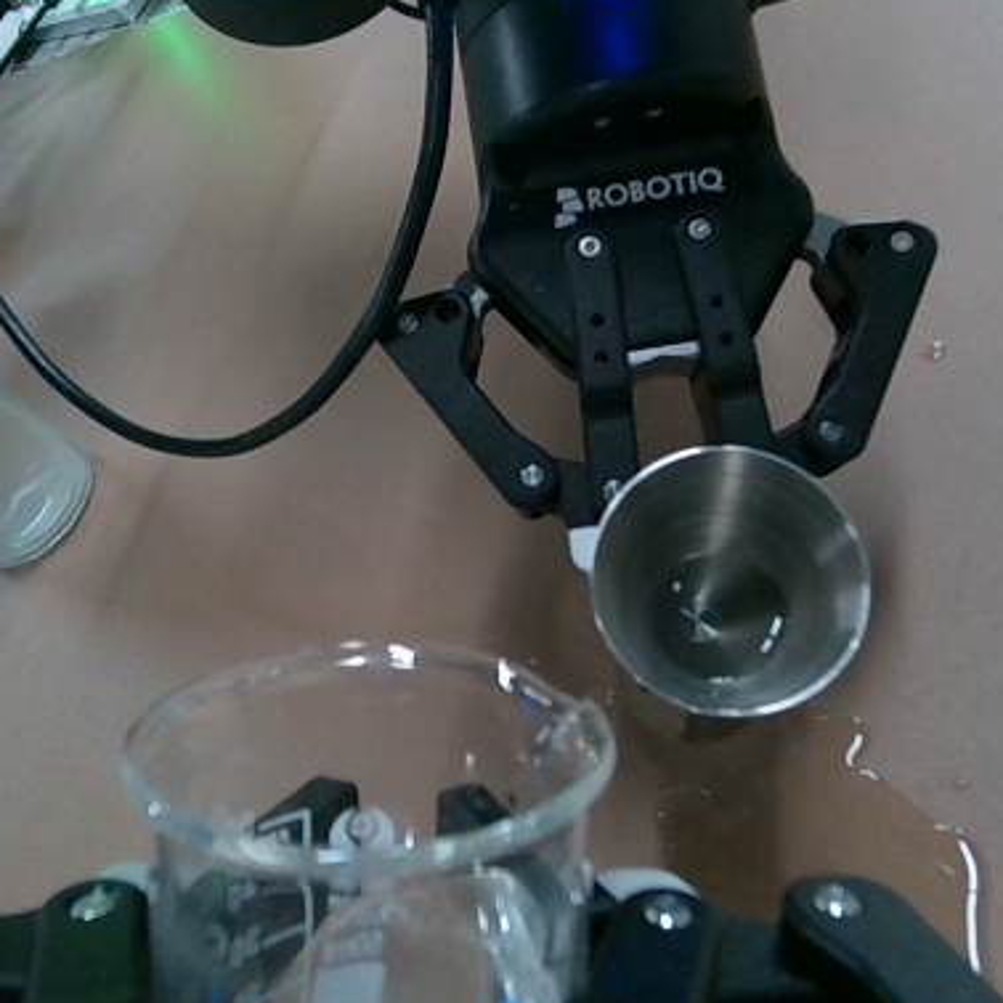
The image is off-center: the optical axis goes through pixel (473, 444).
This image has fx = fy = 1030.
Q1. Report x, y, z in cm for the cup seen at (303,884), relative to the camera, with axes x forward, y left, z up.
A1. [10.3, 1.7, -4.4]

Q2. With the camera at the origin and axes x forward, y left, z up, what are the coordinates of the silver jigger in cm?
A2. [19.2, -4.7, -2.3]

